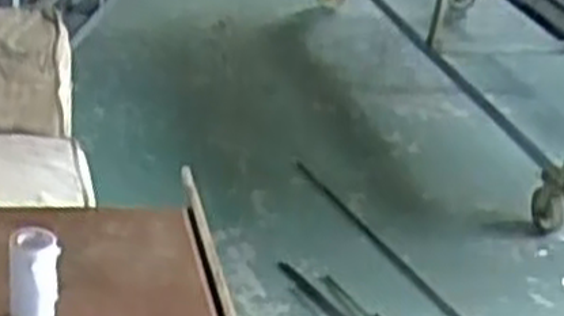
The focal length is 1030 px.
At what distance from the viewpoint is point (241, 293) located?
2.32m

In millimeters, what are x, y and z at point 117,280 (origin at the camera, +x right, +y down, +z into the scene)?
(-171, 127, 1056)

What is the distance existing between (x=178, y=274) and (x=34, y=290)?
21.1 centimetres

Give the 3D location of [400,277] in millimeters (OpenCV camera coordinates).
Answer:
(271, 276, 2377)

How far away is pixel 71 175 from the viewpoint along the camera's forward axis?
6.564 feet

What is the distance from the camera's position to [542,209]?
2.66m

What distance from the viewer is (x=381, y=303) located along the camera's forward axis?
2.29 metres

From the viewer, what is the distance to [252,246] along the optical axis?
242.6 cm

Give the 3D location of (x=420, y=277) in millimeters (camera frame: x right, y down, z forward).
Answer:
(318, 276, 2382)

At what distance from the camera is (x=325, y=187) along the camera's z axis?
2.85 m

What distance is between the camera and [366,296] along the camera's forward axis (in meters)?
2.31

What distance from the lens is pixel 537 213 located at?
8.777 feet

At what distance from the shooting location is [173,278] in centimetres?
107.5
